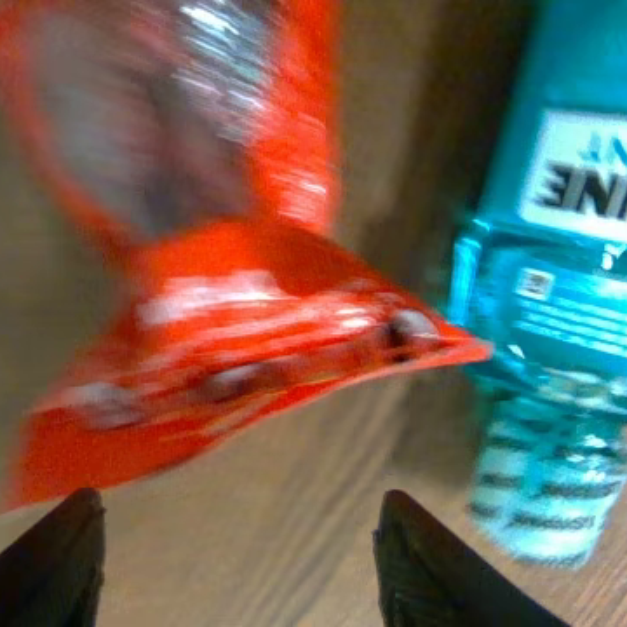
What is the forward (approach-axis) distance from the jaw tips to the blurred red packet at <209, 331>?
3.9 centimeters
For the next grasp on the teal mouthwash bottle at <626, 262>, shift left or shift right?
Right
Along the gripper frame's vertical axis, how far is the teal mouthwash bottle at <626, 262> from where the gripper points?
3.1 centimeters up
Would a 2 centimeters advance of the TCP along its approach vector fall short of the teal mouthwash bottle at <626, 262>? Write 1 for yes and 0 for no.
1
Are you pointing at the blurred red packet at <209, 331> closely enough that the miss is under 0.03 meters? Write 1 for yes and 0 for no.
1
